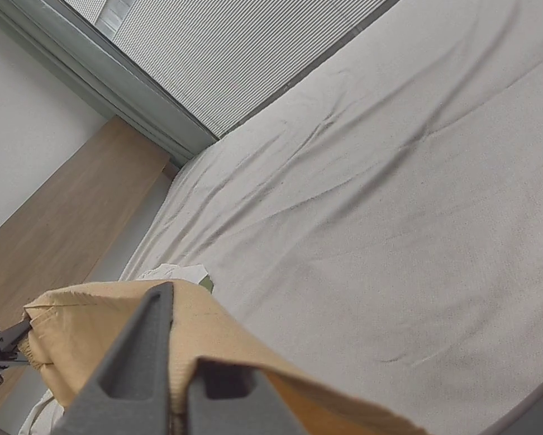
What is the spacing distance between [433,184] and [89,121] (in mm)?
1494

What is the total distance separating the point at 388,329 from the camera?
1.100ft

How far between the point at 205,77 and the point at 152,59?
29.2cm

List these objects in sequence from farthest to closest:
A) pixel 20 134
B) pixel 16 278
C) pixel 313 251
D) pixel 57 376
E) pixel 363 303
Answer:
pixel 20 134, pixel 16 278, pixel 313 251, pixel 363 303, pixel 57 376

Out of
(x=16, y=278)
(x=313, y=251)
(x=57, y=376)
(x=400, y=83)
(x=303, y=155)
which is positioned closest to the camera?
(x=57, y=376)

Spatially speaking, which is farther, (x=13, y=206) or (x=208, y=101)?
(x=208, y=101)

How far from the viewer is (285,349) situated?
41.3 cm

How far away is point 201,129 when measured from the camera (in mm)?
1367

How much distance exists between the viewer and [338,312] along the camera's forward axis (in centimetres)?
39.6

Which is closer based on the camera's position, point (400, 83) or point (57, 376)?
point (57, 376)

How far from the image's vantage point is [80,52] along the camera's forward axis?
1.01 metres

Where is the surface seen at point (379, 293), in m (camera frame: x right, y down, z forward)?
(0.134, 0.095, 0.373)

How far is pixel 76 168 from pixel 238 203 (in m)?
0.83

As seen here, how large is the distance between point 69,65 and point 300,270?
4.703ft

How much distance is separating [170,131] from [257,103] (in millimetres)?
467

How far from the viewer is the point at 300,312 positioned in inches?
17.34

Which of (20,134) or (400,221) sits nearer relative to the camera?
(400,221)

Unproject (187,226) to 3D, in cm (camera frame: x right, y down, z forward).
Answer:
(-26.6, 3.4, 93.1)

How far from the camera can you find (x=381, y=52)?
27.81 inches

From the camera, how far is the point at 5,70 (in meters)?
0.89

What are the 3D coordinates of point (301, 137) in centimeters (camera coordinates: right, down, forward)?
(8.5, -20.6, 77.1)

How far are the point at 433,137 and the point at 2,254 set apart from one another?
1262 mm

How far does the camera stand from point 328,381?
0.34 meters
